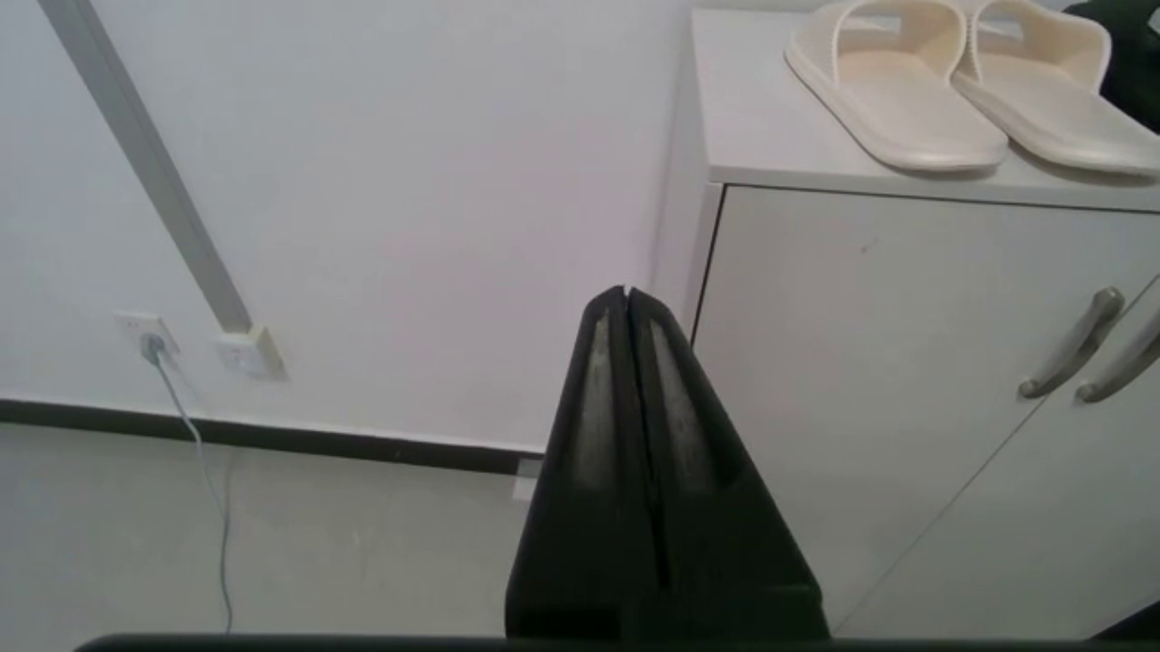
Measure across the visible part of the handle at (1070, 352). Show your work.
Physical size ≈ 6.4 cm
Endpoints: (1034, 397), (1119, 293)
Size in pixels = √((1119 - 1034)² + (397 - 293)²) = 134 px
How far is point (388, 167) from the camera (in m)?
0.477
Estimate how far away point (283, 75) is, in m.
0.429
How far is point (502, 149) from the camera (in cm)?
45.9
